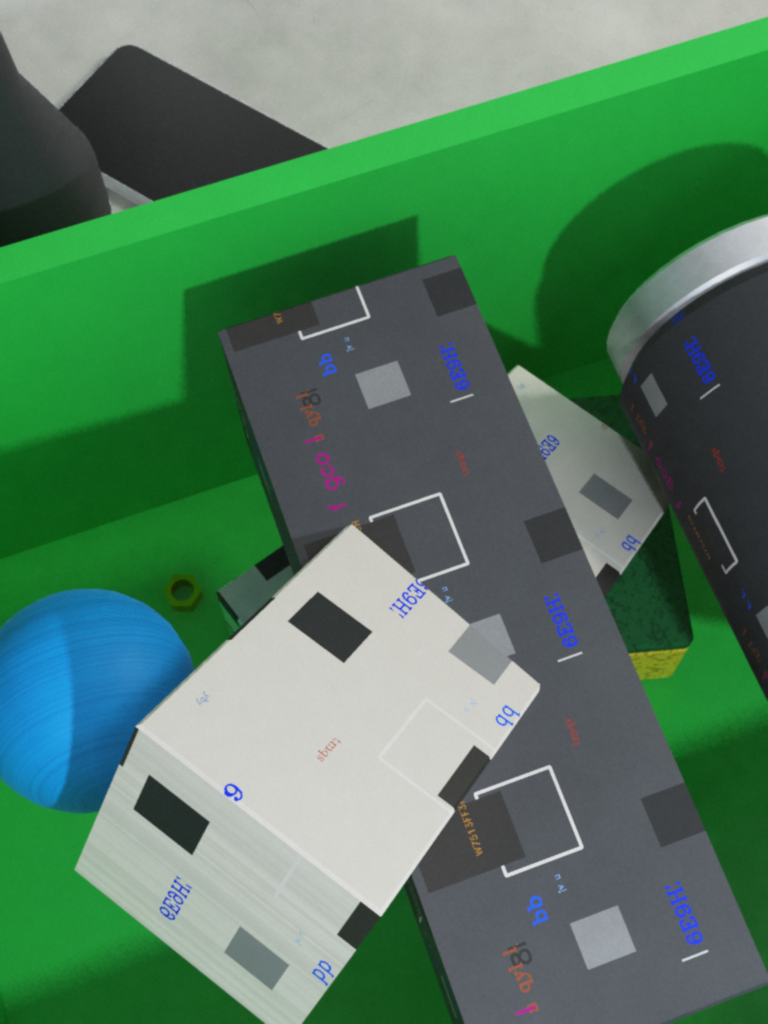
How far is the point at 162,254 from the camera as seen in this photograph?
40.4 cm

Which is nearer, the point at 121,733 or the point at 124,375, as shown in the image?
the point at 121,733

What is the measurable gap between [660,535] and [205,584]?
0.567 feet

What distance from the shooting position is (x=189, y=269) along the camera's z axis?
0.415m

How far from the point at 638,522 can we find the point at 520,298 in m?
0.120

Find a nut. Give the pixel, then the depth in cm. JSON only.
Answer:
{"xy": [178, 583], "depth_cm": 52.7}

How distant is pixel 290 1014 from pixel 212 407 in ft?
0.761

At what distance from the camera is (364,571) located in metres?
0.358

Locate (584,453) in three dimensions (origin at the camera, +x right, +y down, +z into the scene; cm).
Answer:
(6.3, -1.8, 43.1)

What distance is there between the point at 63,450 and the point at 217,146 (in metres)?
0.194

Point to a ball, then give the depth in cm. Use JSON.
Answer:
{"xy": [80, 692], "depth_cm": 34.4}

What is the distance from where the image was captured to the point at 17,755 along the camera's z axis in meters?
0.347

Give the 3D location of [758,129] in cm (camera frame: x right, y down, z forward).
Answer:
(12.4, -12.7, 45.8)

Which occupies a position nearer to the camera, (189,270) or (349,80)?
(189,270)

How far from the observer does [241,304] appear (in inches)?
17.38

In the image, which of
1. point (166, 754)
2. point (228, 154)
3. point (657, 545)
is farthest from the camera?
point (228, 154)

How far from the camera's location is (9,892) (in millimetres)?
484

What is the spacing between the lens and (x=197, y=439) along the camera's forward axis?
0.508m

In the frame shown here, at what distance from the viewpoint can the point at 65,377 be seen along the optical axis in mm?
442
